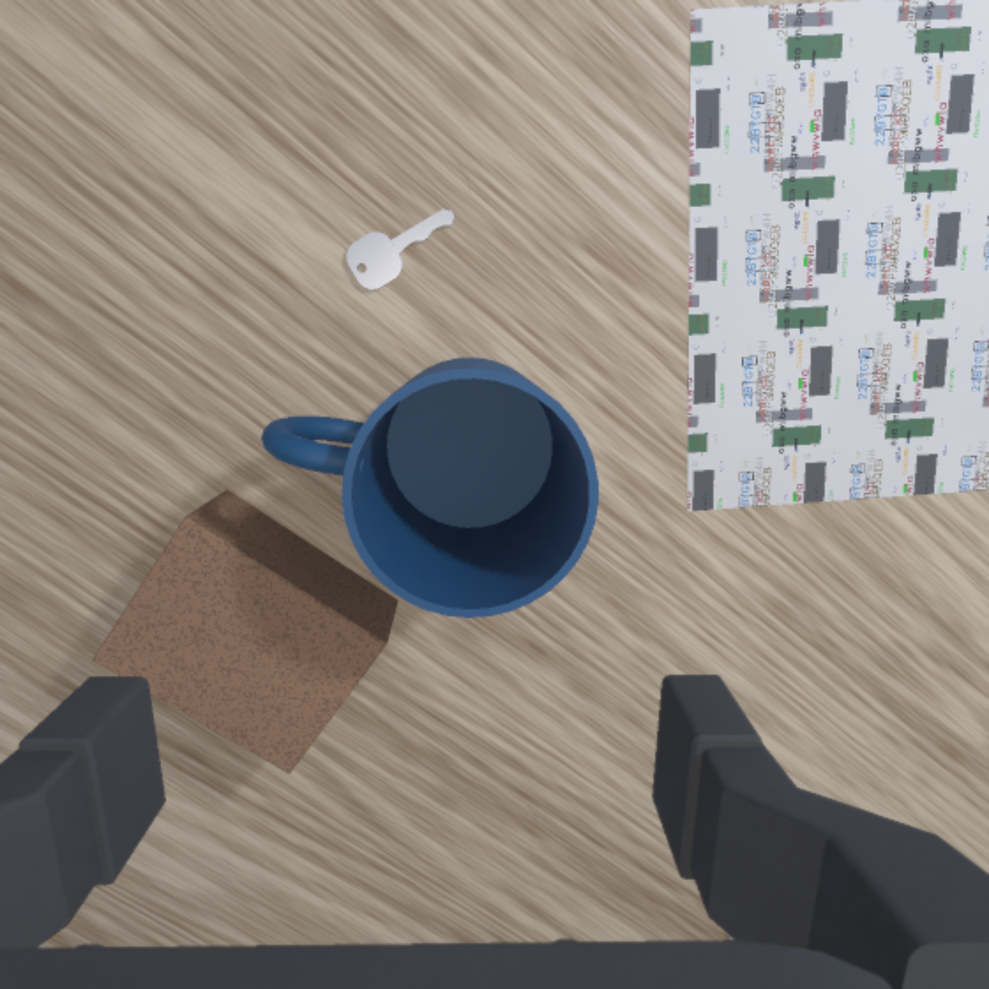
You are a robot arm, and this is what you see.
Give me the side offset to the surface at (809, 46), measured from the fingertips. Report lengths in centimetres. 14.7 centimetres to the right
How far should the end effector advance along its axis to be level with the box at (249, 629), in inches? 6.3 inches
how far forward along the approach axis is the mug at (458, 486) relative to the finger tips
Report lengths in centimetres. 20.8 centimetres
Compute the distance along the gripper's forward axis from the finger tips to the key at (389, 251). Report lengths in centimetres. 21.2 centimetres
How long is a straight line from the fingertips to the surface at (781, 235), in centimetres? 27.7 centimetres
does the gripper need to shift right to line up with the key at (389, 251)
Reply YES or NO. NO
